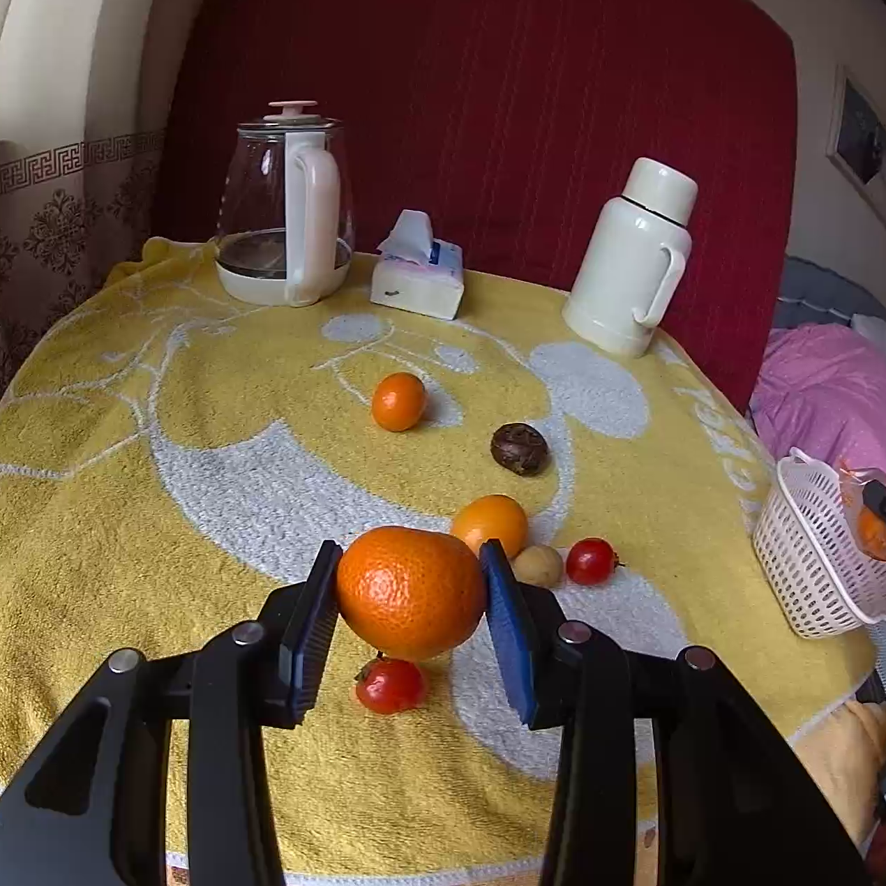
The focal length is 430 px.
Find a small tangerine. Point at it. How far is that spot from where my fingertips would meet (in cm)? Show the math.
Where the fingertips would meet: at (409, 553), depth ≈ 13.1 cm
Small tangerine: at (398, 400), depth ≈ 28.0 cm
Ahead = object depth - fingertip depth = 28.0 - 13.1 = 14.9 cm
Right of the fingertips ≈ -0.7 cm
Down from the fingertips ≈ -6.2 cm
Total distance = √(ahead² + right² + down²) = √(14.9² + (-0.7)² + (-6.2)²) = 16.2 cm
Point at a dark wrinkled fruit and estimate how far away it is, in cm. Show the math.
Pixel: (520, 449)
Edge pixels: (493, 434), (547, 463)
Apparent span = √((547 - 493)² + (463 - 434)²) = 61 px
Actual span ≈ 4.2 cm
Depth = focal length · actual span / apparent span = 430 · 4.2 / 61 = 29.6 cm
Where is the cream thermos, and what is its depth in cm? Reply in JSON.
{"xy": [632, 261], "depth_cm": 40.9}
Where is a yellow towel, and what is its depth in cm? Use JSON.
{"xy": [137, 540], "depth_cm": 19.3}
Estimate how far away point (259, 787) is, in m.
0.043
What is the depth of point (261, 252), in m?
0.370
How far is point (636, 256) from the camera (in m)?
0.403
